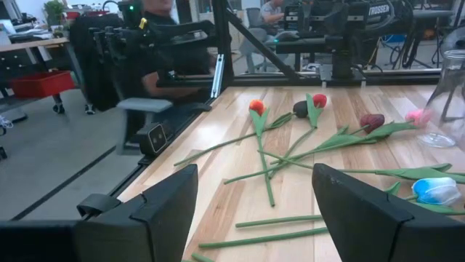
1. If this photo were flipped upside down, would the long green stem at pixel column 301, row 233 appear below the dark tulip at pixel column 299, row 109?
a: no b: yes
a
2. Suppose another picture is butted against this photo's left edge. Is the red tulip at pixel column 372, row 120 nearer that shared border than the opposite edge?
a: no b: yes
a
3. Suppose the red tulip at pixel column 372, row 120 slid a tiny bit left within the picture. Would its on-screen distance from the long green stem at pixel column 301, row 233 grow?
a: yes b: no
b
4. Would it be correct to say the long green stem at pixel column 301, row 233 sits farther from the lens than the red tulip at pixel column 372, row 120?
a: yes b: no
b
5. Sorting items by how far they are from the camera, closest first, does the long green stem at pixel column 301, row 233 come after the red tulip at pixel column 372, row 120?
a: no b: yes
a
